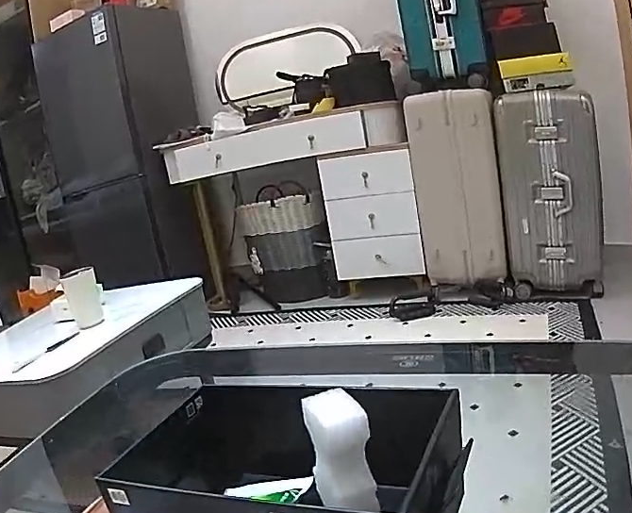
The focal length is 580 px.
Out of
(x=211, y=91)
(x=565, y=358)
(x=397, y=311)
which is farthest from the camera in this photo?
(x=211, y=91)

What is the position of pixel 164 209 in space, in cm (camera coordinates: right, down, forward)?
(-63.2, -21.7, 239.6)

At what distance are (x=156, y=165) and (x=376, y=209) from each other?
37.55 inches

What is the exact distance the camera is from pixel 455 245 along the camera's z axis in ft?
6.613

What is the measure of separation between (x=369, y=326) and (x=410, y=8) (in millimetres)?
1128

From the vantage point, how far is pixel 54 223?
8.680ft

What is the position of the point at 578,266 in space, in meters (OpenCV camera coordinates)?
(0.891, -0.003, 1.850)

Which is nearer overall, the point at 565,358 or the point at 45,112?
the point at 565,358

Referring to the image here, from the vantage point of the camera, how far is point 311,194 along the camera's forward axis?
224.4 cm

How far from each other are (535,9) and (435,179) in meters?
0.749

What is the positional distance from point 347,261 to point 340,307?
0.580ft

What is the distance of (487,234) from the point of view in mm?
1959

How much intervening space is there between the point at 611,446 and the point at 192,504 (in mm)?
1009

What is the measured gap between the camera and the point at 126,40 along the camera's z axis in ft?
7.418

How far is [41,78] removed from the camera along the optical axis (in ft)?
7.805

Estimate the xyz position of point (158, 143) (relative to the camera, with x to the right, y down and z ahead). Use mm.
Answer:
(-671, -512, 2417)

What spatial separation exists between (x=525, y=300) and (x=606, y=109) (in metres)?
0.926

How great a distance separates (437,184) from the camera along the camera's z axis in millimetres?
1976

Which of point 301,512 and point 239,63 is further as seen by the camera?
point 239,63

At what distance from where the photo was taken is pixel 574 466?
963 millimetres

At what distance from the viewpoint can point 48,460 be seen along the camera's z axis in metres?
0.506

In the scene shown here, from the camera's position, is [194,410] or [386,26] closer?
[194,410]

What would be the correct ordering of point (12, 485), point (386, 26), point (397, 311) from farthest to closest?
point (386, 26) → point (397, 311) → point (12, 485)
